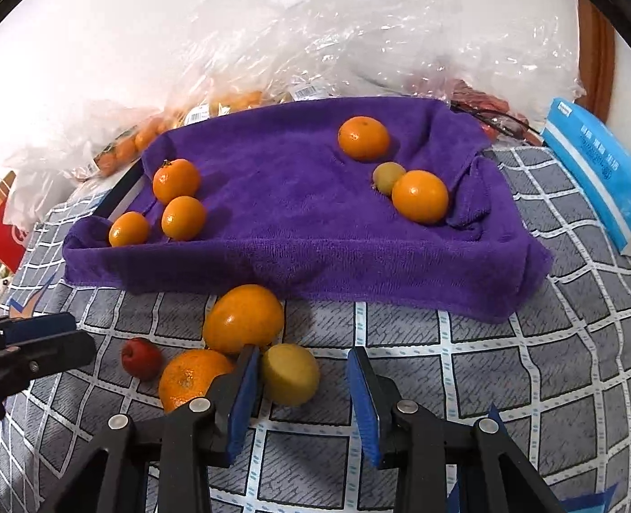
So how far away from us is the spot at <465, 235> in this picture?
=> 14.5 cm
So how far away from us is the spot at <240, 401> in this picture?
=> 7.7 cm
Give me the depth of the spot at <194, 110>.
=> 33.5 cm
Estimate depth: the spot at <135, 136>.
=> 35.6 cm
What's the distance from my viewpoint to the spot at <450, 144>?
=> 19.0 cm
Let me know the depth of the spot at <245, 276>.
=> 13.9 cm
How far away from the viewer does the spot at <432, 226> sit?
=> 15.6 cm
